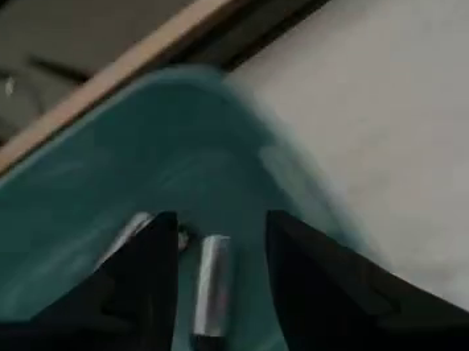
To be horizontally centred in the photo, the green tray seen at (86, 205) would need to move right.
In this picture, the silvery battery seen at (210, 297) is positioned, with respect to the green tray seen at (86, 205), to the right.
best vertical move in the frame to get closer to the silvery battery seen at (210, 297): down
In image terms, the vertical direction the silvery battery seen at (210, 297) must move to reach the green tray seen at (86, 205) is up.
